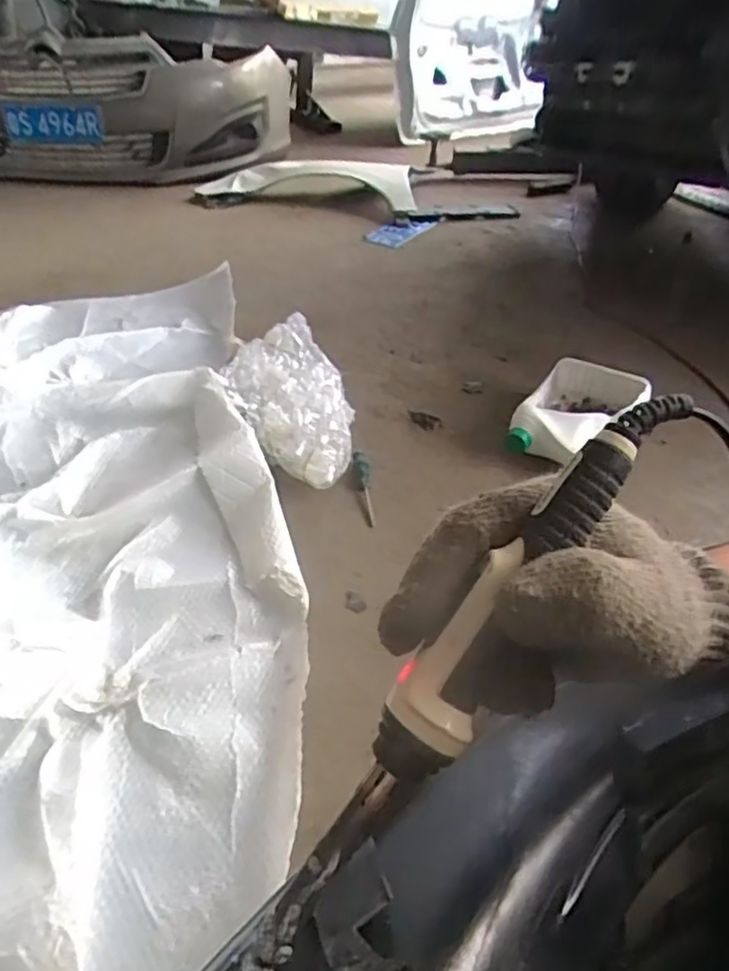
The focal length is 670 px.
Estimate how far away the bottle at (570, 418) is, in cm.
138.6
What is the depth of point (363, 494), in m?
1.232
